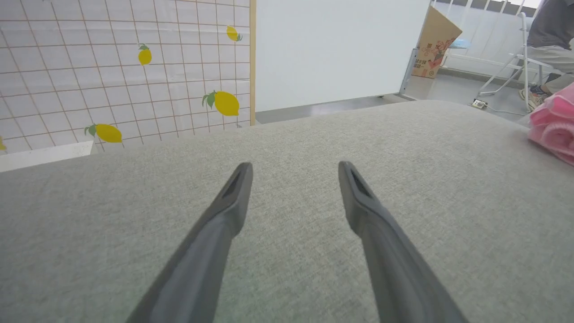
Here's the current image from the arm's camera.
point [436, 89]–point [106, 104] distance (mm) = 2363
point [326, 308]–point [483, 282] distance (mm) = 90
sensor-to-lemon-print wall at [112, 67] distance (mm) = 530
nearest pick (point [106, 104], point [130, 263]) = point [130, 263]
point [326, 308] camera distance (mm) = 97
